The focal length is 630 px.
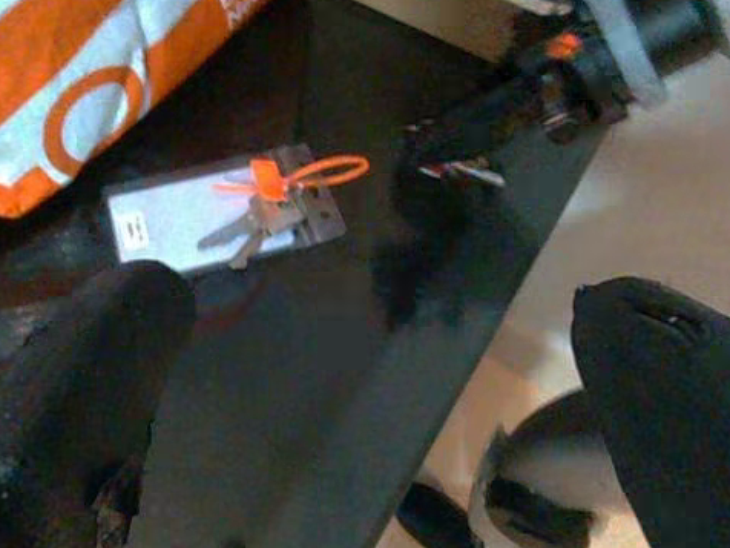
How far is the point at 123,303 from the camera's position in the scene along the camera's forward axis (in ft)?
0.258

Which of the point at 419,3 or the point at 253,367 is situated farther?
the point at 419,3

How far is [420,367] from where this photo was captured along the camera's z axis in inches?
11.53

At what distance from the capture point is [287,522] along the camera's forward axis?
0.255 meters

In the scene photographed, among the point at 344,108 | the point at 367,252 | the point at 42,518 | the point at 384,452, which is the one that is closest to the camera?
the point at 42,518

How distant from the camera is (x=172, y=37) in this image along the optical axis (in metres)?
0.306

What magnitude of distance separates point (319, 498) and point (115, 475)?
201mm

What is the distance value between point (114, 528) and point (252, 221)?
0.799ft

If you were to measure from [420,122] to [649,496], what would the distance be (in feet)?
1.004

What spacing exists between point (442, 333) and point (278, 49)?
20.8 centimetres

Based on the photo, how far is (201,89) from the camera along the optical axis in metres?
0.357

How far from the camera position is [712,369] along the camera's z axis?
7.5 centimetres

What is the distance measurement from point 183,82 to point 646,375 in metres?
0.334

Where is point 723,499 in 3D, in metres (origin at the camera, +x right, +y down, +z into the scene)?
(0.038, 0.024, 0.069)

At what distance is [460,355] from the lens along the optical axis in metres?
0.298

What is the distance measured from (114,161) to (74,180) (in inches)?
0.90

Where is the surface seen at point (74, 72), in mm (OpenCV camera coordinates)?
(-131, -90, 268)

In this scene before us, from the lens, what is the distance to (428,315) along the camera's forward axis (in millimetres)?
305

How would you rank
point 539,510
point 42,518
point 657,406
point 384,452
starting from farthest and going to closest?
point 539,510, point 384,452, point 657,406, point 42,518

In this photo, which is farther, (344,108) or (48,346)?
(344,108)

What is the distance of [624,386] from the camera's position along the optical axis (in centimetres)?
8.7

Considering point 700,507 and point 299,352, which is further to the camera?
point 299,352

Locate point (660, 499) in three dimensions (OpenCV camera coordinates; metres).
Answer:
(0.035, 0.027, 0.079)
